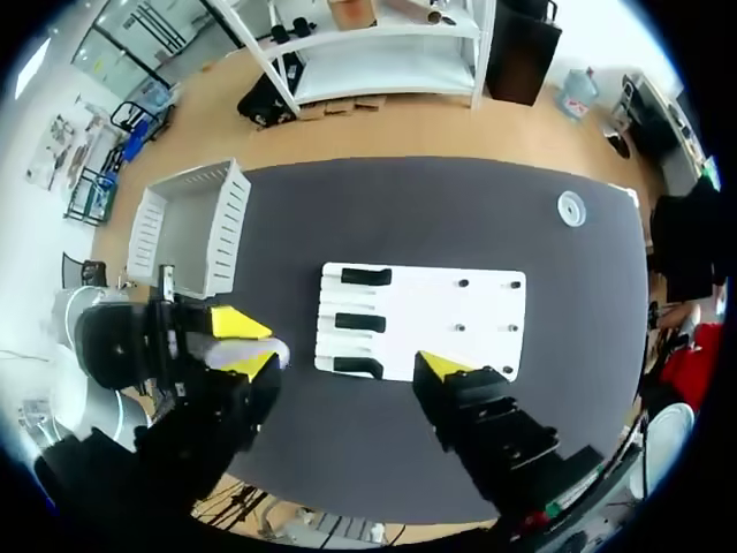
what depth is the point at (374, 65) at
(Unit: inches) 45.4 inches
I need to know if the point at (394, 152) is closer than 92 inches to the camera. yes
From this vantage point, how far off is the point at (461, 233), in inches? 12.8 inches
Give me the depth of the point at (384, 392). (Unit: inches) 12.3 inches
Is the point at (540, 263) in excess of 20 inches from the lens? no
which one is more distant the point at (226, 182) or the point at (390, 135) the point at (390, 135)
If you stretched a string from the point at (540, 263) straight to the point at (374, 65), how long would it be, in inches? 61.9 inches
